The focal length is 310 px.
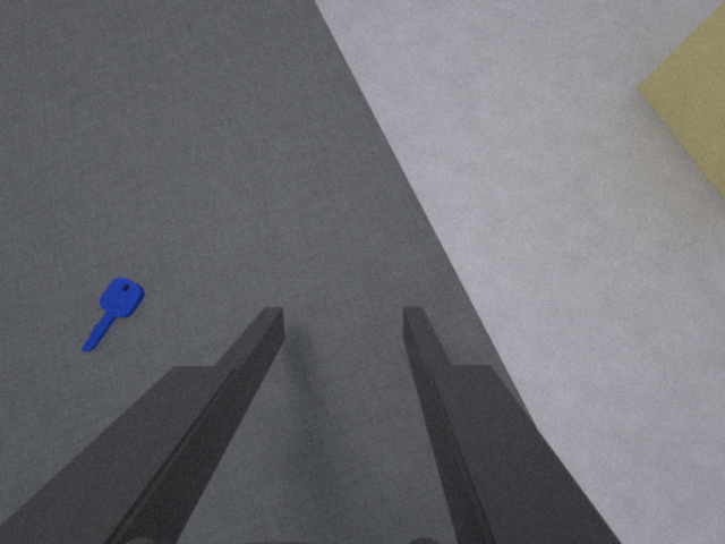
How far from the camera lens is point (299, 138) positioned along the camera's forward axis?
19.5 centimetres

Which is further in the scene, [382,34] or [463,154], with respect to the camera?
[382,34]

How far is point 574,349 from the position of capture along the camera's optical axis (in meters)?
0.756

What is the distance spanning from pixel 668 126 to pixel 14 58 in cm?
132.1

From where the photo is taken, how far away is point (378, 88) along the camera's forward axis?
0.947 metres

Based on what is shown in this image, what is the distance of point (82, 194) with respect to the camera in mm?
189

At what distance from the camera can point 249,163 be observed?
7.53 inches

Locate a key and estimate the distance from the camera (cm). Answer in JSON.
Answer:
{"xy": [114, 307], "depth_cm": 16.9}

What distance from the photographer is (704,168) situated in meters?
0.847

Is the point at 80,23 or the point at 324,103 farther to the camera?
the point at 80,23

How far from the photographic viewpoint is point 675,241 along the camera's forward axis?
32.02 inches

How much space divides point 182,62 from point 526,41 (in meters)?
1.150

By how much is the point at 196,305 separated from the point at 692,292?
110.2cm

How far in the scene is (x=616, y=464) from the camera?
27.42 inches

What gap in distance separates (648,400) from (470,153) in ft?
2.449

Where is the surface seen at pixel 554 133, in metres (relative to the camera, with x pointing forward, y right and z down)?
(0.897, 0.552, -0.399)

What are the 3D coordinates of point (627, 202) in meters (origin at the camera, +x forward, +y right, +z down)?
(0.842, 0.713, -0.188)

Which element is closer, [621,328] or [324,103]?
[324,103]
